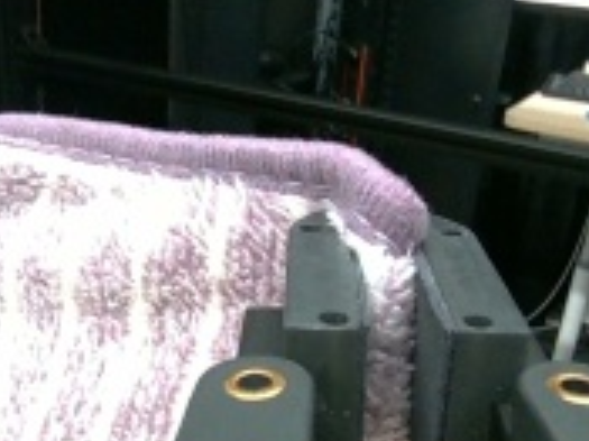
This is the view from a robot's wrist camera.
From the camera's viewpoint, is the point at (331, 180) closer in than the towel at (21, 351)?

Yes.

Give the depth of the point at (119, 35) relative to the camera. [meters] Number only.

1.35

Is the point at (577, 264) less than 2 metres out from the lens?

Yes.

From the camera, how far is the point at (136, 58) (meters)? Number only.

1.36

